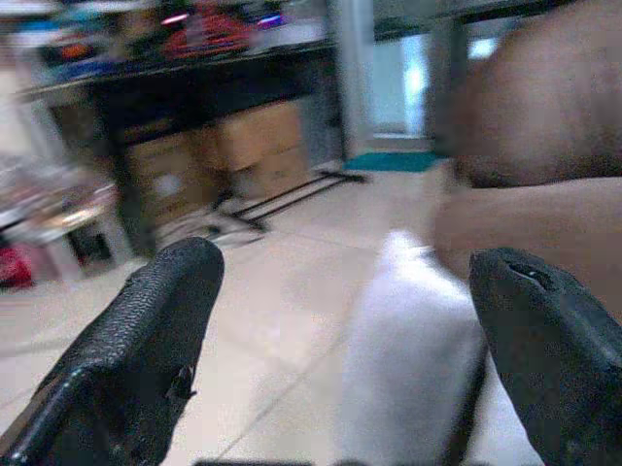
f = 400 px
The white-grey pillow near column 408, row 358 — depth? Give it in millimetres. 526 millimetres
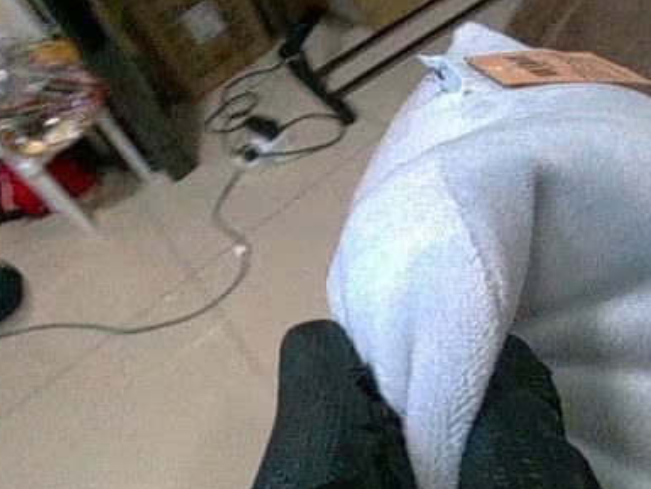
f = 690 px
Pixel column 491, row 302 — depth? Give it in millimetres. 71 millimetres
